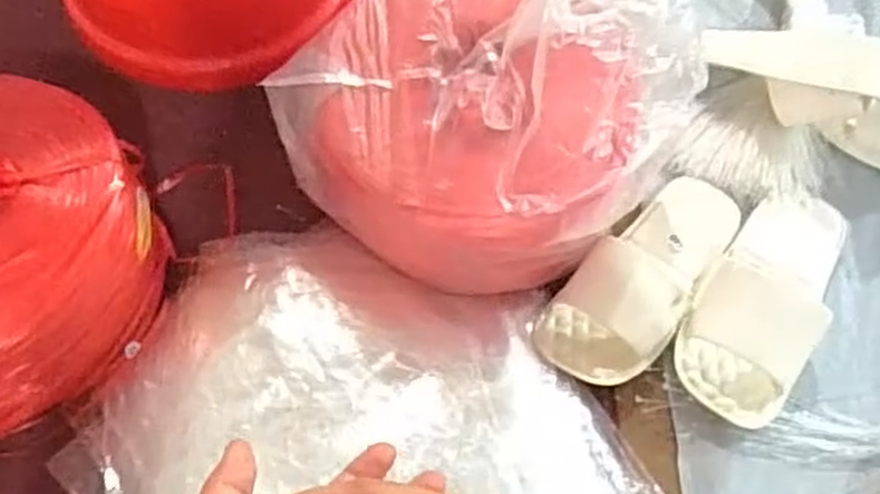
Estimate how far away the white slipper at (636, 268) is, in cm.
70.6
